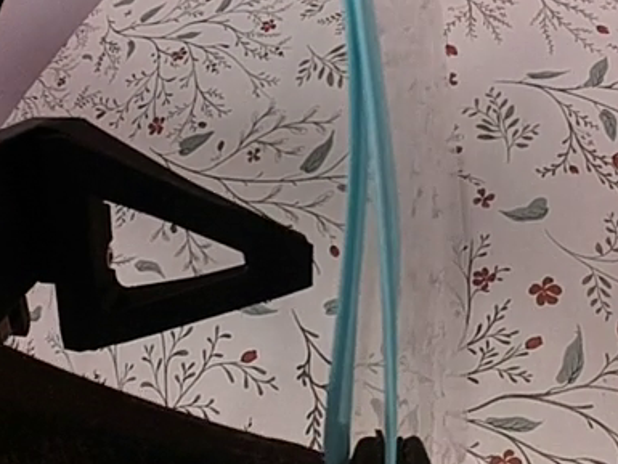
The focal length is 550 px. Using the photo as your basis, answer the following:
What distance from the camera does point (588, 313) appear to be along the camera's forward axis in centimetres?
26.5

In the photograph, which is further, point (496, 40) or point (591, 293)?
point (496, 40)

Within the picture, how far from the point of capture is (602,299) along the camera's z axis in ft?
0.868

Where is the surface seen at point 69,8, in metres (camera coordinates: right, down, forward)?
(-0.304, -0.265, 0.598)

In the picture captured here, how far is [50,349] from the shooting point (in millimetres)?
404

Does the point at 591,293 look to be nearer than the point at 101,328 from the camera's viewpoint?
No

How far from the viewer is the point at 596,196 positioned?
0.935 ft

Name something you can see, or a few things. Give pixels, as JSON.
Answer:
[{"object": "zip-top bag", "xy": [405, 196]}]

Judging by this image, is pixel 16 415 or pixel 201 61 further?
pixel 201 61

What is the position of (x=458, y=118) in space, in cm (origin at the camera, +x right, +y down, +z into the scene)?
(9.6, -7.3, 34.0)

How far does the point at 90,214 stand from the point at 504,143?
25.9 cm

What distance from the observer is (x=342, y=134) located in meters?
0.370

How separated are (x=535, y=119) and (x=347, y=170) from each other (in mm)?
127

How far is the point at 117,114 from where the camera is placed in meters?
0.473

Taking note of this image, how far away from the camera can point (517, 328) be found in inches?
10.97

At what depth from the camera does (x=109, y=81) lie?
1.642 ft

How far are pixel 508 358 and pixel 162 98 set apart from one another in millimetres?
348

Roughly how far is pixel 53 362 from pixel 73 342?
0.287 metres
